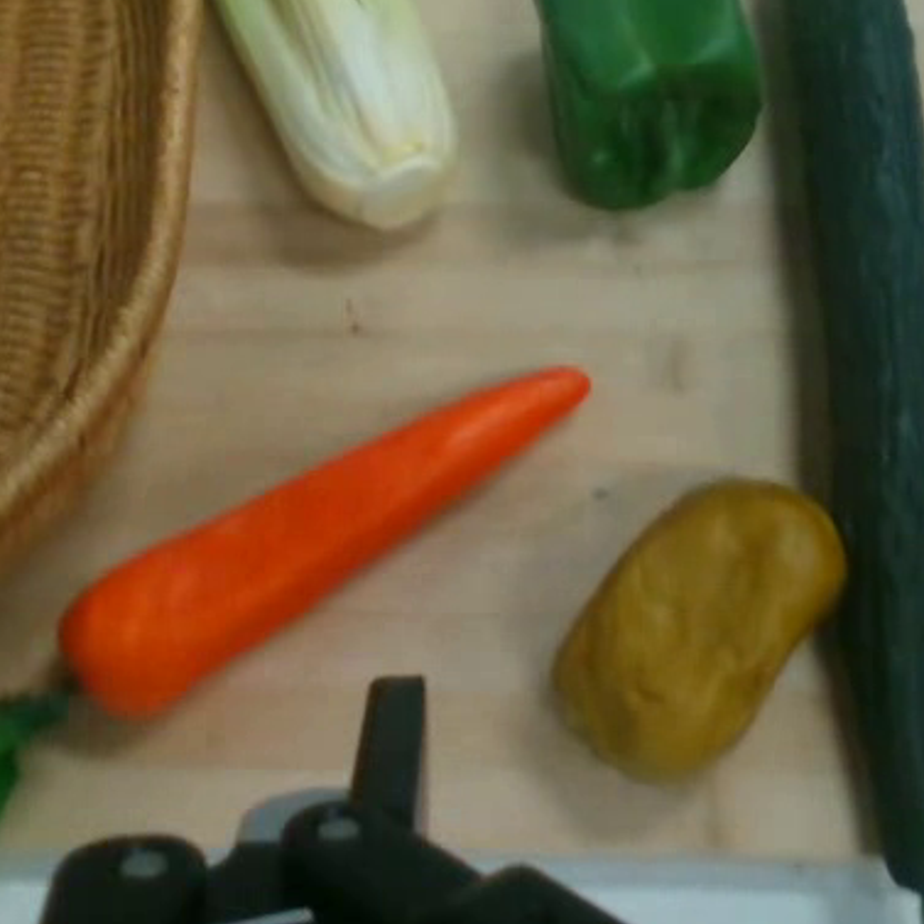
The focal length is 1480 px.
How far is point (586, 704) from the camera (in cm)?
39.0
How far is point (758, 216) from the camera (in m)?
0.490
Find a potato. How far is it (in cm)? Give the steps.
Position in the image: (672, 658)
Opposite edges: (603, 757), (790, 488)
Span in the image = √((790 - 603)² + (757 - 488)²) = 328 px
Physical span ≈ 8.9 cm
Distance = focal length · physical span / span in the image = 1480 · 8.9 / 328 = 40.2 cm
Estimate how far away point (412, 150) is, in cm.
46.2
